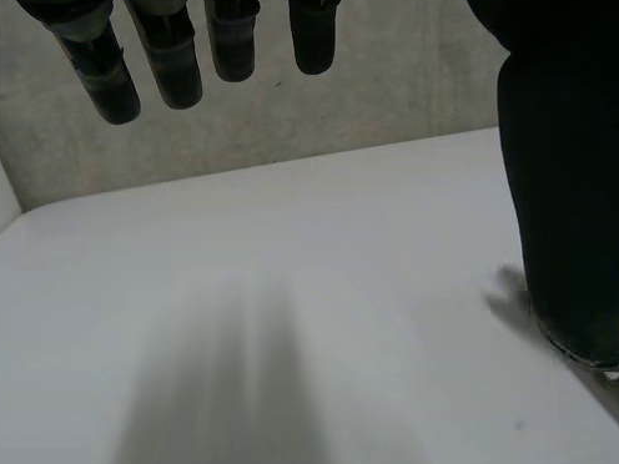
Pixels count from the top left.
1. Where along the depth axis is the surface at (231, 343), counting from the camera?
12 in
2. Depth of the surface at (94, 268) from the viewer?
17 in
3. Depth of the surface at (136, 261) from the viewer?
17 in
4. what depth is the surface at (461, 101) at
27 in
